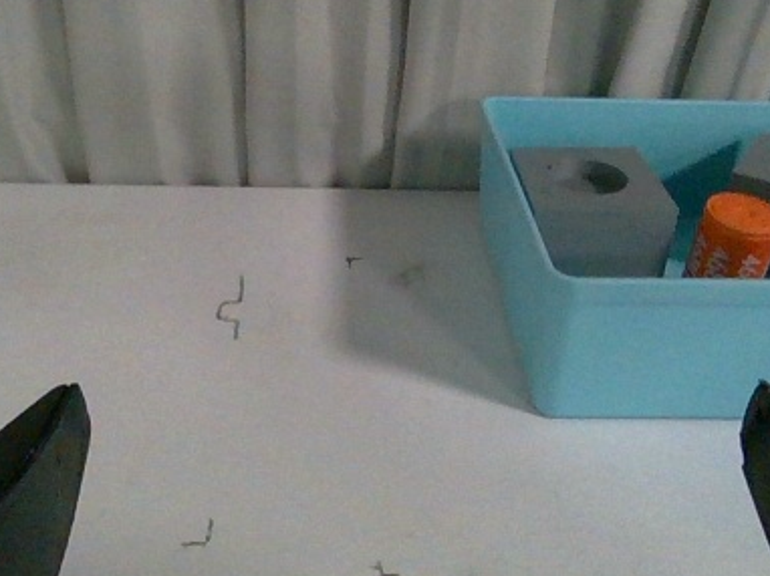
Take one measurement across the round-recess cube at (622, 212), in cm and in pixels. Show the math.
Physical size ~ 8.8 cm
Endpoints: (533, 212), (676, 212)
Apparent size = 676 - 533 = 143 px
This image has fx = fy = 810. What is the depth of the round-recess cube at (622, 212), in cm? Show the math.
Depth = focal length * physical size / apparent size = 810 * 8.8 / 143 = 49.8 cm
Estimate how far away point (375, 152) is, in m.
0.661
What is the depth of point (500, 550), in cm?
38.5
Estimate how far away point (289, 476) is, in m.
0.423
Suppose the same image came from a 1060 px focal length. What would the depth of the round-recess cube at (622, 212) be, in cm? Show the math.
Depth = focal length * physical size / apparent size = 1060 * 8.8 / 143 = 65.2 cm
